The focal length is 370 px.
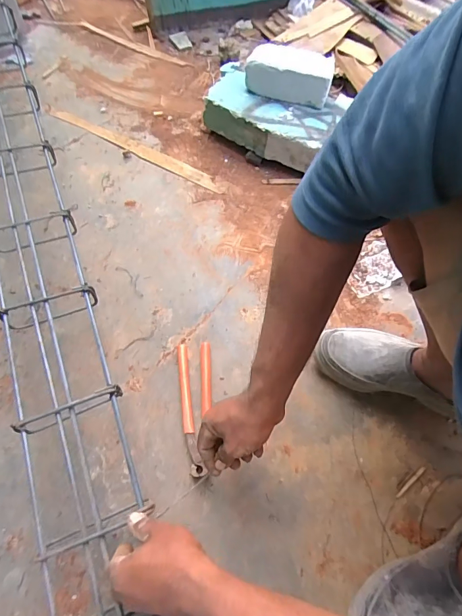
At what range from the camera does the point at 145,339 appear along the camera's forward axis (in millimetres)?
701

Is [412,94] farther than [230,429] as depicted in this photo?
No

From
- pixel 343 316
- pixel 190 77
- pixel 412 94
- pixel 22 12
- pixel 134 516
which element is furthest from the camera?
pixel 22 12

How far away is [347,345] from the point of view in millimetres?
637

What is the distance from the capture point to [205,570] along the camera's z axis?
353 mm

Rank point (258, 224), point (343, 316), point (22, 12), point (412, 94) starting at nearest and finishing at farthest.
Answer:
point (412, 94) → point (343, 316) → point (258, 224) → point (22, 12)

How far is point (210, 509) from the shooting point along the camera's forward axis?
0.57 metres

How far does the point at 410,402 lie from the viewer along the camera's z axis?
0.64 m

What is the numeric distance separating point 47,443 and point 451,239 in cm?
64.3

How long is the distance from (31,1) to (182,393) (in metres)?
1.58

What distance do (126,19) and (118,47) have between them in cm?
15.8

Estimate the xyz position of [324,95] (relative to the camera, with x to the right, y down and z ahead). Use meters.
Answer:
(0.219, -0.497, 0.876)

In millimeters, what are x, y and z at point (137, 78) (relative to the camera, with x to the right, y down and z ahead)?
(-279, -681, 1112)

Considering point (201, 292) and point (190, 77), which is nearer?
point (201, 292)

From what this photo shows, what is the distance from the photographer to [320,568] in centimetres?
52.7

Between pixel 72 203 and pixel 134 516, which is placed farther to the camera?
pixel 72 203

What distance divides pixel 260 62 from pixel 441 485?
0.92 metres

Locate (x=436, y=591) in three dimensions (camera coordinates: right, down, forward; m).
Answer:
(0.253, 0.350, 0.461)

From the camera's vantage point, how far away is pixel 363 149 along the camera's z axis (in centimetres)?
30.9

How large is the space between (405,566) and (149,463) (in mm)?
384

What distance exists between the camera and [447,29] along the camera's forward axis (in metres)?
0.25

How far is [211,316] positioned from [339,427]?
0.988ft

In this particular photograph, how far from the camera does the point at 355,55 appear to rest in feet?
3.58
